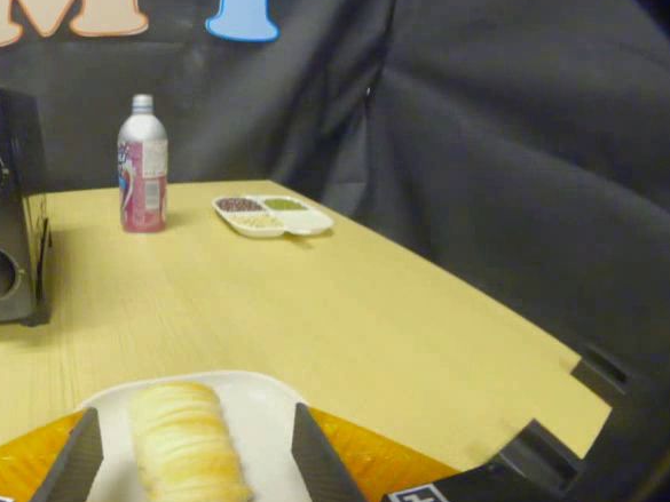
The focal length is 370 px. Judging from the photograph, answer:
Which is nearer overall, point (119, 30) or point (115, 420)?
point (115, 420)

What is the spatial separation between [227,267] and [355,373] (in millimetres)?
206

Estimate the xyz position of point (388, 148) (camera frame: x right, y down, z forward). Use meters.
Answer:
(0.149, -0.289, 0.911)

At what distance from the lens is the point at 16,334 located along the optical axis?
20.4 cm

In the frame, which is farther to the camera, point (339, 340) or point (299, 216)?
point (299, 216)

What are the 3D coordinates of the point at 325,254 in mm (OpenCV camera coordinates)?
(-11, 5, 484)

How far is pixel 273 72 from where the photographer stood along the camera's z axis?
0.707 m

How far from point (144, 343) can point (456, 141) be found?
77.4 centimetres

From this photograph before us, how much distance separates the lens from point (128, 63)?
53.7cm

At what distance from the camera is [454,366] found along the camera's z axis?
0.306 m

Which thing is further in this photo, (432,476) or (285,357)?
(285,357)

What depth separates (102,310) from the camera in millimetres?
270

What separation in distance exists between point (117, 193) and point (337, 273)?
1.457 feet

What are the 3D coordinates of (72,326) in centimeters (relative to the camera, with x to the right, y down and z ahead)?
(-20.3, 7.0, 23.8)

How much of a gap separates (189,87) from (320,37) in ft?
1.083

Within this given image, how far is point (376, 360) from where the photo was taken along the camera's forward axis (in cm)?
29.4

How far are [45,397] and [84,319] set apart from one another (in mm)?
100

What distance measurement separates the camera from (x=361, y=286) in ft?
1.362

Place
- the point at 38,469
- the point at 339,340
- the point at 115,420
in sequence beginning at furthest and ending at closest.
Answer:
the point at 339,340, the point at 115,420, the point at 38,469

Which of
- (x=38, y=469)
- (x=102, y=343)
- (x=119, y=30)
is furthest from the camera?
(x=119, y=30)

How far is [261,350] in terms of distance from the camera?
0.275 meters

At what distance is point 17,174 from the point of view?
0.536 ft

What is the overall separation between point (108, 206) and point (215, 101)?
0.339 metres
